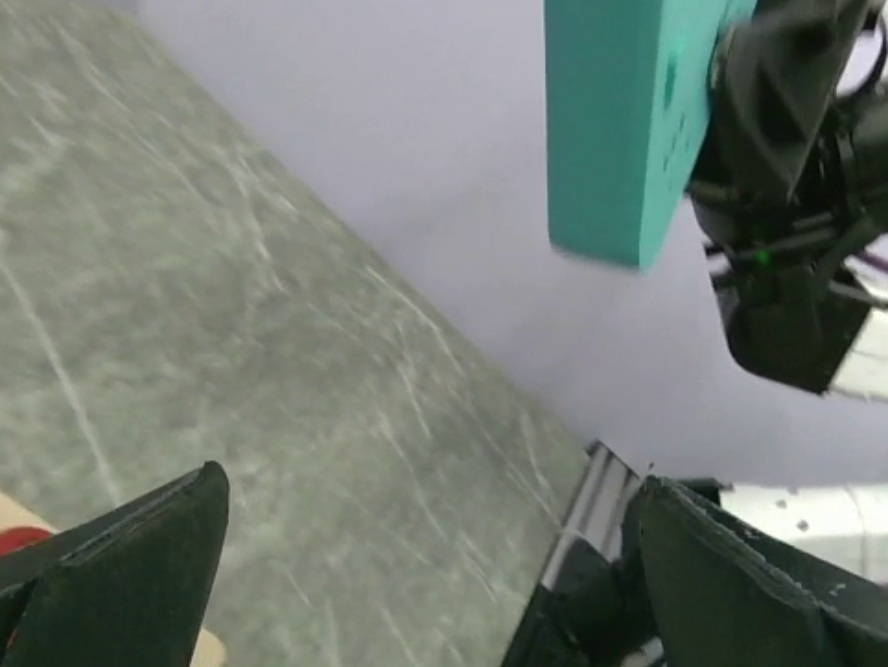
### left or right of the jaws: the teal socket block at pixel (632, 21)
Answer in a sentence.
The lateral correction needed for the teal socket block at pixel (632, 21) is to the right.

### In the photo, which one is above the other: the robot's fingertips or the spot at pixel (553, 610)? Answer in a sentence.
The robot's fingertips appear above the spot at pixel (553, 610) in the photo.

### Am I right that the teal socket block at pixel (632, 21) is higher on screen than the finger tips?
Yes.

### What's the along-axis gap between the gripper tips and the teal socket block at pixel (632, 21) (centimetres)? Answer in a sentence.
Depth-wise, along the approach, the teal socket block at pixel (632, 21) lies in front of the fingers by 9.3 centimetres.

